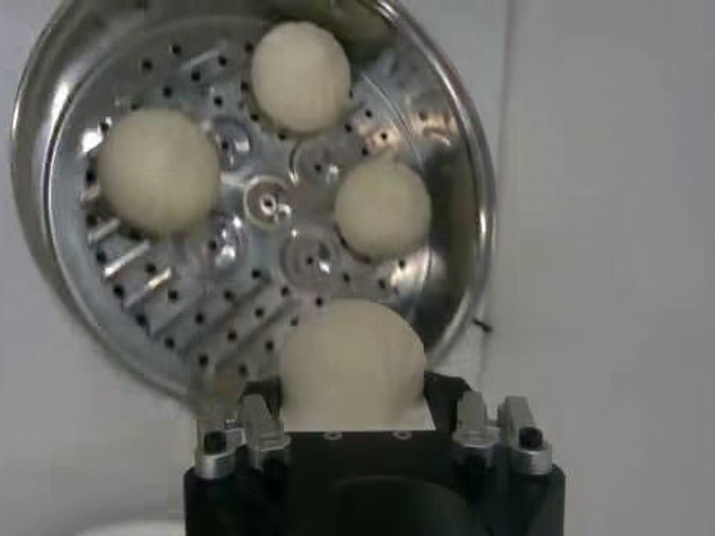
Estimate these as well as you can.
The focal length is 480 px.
depth of the spot at 701,225:
443 mm.
the spot at 114,123 camera distance:
305 mm.
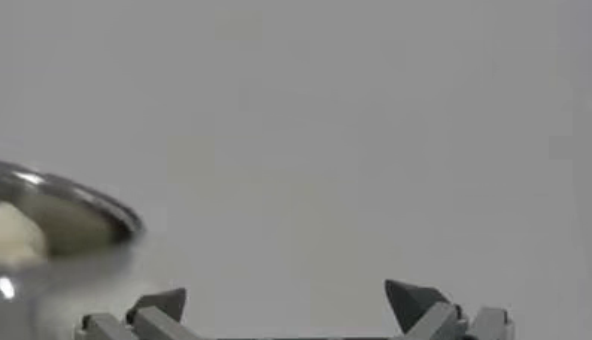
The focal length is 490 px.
depth of the spot at 170,15:
680 mm.
the spot at 460,199 camera distance:
544 mm.
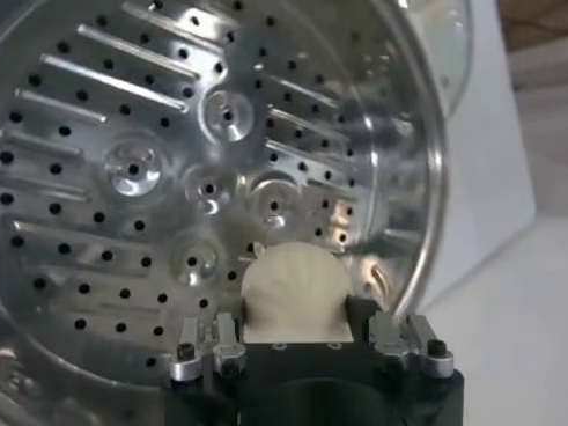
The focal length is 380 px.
depth of the spot at 471,43:
565 mm.
the spot at 305,386 camera distance:
135 mm.
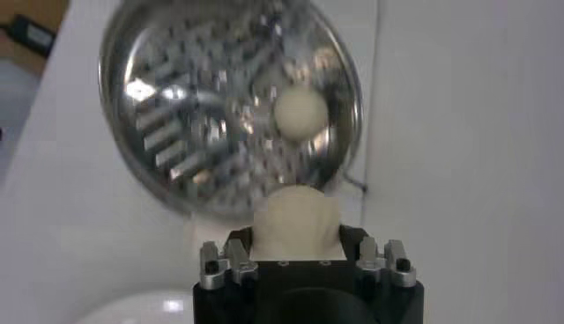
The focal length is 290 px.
depth of the spot at 308,170:
392 mm.
the spot at 332,14 camera distance:
670 mm.
